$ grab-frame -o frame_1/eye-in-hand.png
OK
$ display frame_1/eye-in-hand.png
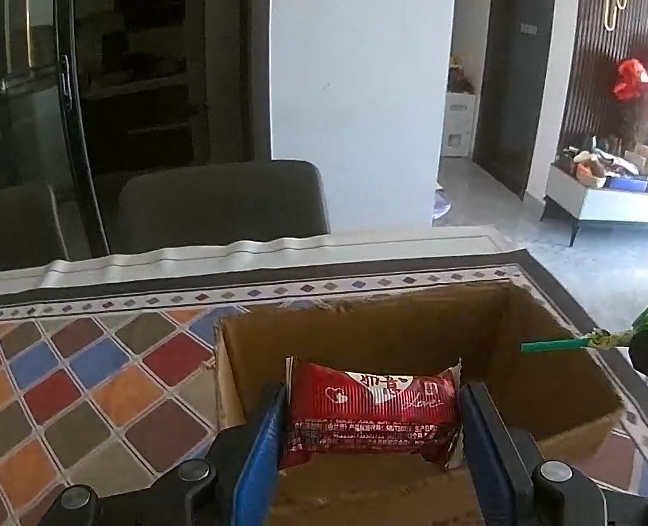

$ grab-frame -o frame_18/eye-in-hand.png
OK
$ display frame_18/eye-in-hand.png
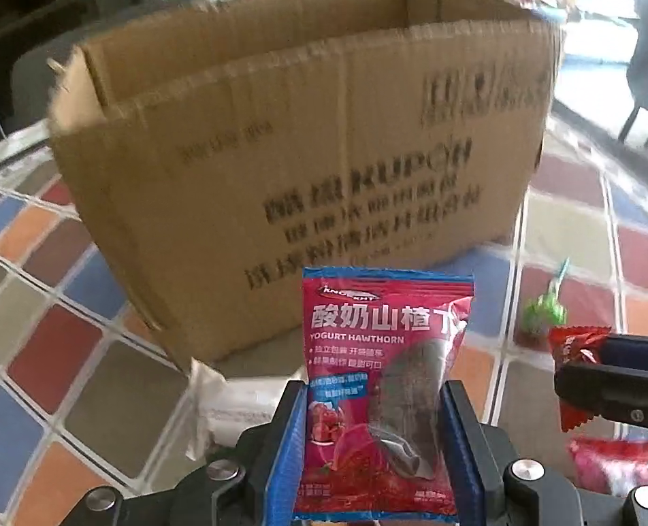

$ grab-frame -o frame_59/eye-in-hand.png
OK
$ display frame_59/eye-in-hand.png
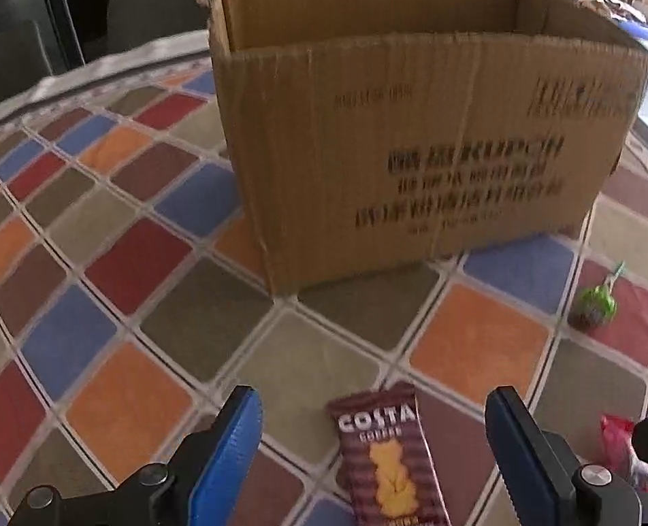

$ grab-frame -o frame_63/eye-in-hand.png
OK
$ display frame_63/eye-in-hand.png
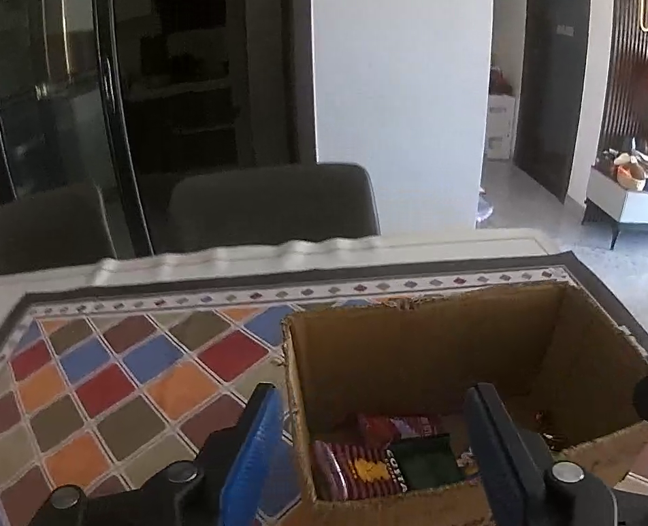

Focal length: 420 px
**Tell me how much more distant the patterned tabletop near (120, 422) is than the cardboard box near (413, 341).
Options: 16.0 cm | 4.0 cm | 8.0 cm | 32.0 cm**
8.0 cm

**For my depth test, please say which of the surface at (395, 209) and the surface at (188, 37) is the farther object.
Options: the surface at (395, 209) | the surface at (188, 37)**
the surface at (188, 37)

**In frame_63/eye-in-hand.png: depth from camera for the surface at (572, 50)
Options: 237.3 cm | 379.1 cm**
237.3 cm

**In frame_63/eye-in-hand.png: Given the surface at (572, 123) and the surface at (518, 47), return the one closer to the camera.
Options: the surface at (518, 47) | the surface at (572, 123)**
the surface at (572, 123)

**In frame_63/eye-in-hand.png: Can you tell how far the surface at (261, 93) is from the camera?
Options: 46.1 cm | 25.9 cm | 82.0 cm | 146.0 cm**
146.0 cm

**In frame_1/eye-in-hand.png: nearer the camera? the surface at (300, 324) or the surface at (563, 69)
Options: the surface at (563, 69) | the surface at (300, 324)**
the surface at (300, 324)

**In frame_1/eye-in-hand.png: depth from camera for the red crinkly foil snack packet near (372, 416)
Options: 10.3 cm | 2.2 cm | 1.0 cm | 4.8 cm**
10.3 cm

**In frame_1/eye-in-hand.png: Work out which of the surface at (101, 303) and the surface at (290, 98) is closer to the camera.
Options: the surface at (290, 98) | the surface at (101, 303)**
the surface at (101, 303)

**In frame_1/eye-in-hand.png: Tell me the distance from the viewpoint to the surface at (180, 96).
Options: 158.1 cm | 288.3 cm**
288.3 cm

